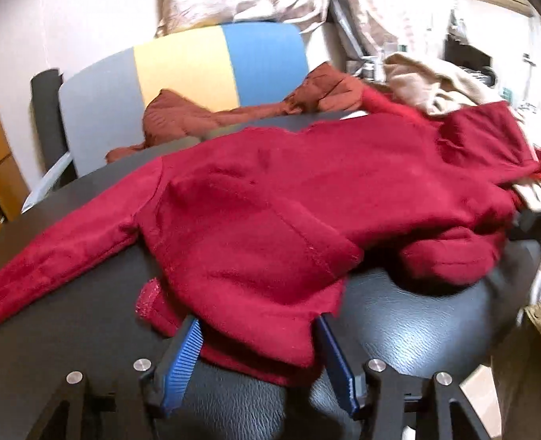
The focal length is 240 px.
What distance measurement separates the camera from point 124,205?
248 millimetres

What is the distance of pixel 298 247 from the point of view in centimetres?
13.1

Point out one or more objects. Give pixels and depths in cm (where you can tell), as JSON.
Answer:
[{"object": "red sweatshirt", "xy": [284, 213], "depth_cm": 14.2}, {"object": "round black table", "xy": [66, 300], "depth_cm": 16.9}, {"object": "rust-brown garment", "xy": [232, 114]}, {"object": "chair", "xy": [185, 69], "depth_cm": 82.3}]

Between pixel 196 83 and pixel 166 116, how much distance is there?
31.2cm

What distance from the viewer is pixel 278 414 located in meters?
0.103

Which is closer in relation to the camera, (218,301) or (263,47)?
(218,301)

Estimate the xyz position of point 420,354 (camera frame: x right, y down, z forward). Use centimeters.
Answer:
(10.1, 8.4, 11.9)

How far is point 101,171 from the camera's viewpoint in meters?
0.417

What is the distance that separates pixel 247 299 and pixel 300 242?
4.2 centimetres

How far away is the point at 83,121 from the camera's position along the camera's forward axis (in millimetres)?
730

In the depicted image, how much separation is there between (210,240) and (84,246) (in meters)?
0.169

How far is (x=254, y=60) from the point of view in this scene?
908mm

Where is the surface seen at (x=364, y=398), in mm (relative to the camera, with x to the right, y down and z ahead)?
(30, 53, 56)

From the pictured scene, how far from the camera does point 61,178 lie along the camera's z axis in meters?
0.805

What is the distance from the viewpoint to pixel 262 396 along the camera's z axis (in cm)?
11.2

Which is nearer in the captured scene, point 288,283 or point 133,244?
point 288,283

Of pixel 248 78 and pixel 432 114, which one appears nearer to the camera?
pixel 432 114

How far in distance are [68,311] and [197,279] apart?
163mm
